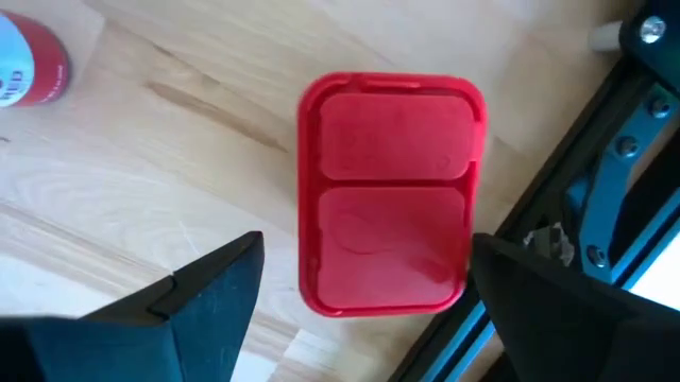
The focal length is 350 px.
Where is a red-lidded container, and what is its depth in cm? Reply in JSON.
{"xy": [393, 126], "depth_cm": 8.6}
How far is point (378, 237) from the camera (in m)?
0.09
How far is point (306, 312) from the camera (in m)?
0.19
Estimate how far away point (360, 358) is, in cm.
20.0
